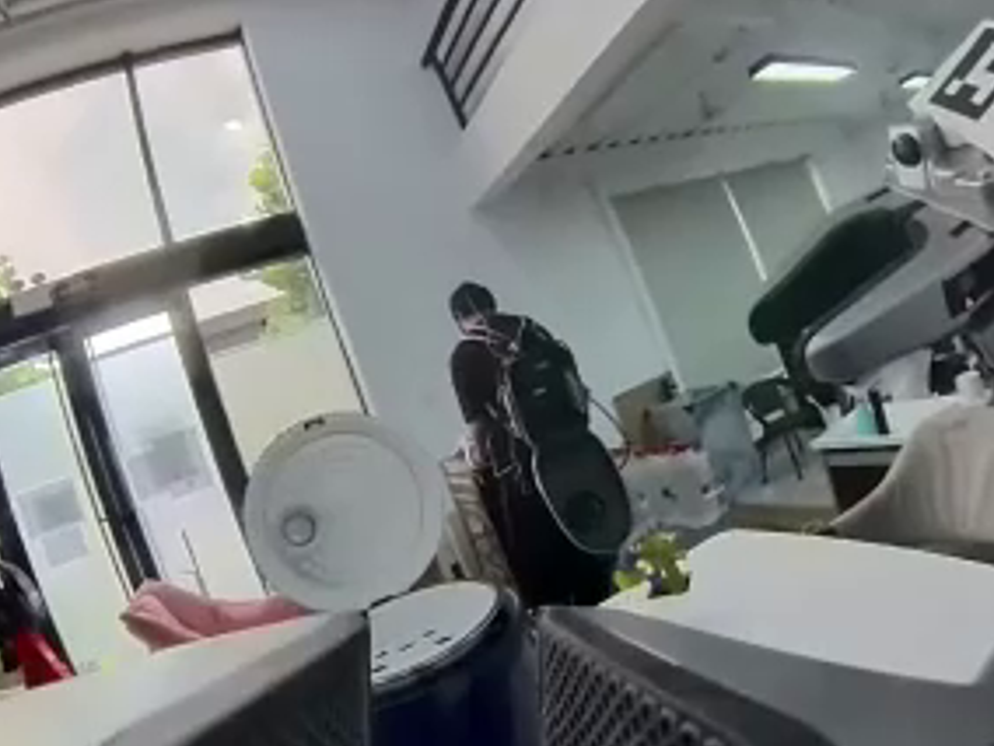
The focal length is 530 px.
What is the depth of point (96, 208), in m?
3.234
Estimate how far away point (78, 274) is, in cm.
308.3
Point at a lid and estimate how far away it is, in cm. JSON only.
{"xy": [344, 506], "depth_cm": 70.1}
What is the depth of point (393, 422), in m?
3.317
